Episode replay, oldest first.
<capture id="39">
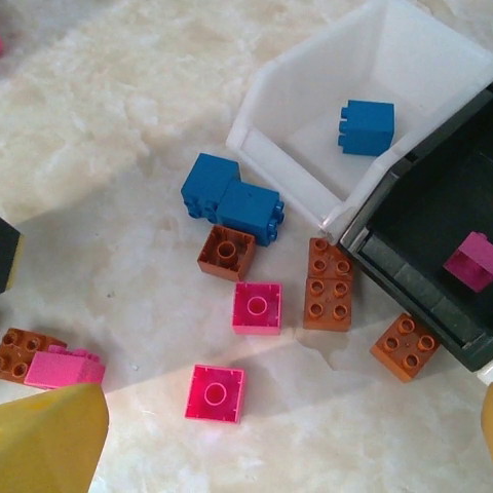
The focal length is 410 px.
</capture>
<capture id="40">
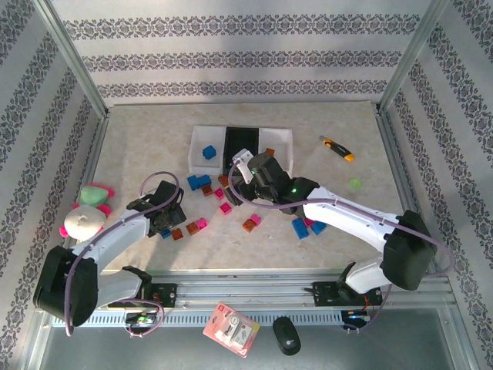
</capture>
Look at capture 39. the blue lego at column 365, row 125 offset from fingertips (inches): 2 to the right, 1 up and 10 forward
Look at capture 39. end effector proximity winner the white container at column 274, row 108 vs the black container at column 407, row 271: black container
